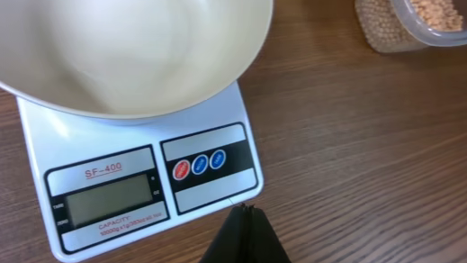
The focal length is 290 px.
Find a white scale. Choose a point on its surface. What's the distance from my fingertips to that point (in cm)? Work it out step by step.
Where the fingertips would meet: pixel (248, 222), depth: about 9.5 cm
White scale: pixel (130, 180), depth: about 19.9 cm
Forward = object depth - fingertip depth = 19.9 - 9.5 = 10.4 cm
Right of the fingertips: about -8.1 cm
Down from the fingertips: about 0.9 cm
Straight-line distance = sqrt(forward^2 + right^2 + down^2) = sqrt(10.4^2 + (-8.1)^2 + 0.9^2) = 13.2 cm
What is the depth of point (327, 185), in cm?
27.8
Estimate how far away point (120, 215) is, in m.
0.194
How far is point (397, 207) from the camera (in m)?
0.302
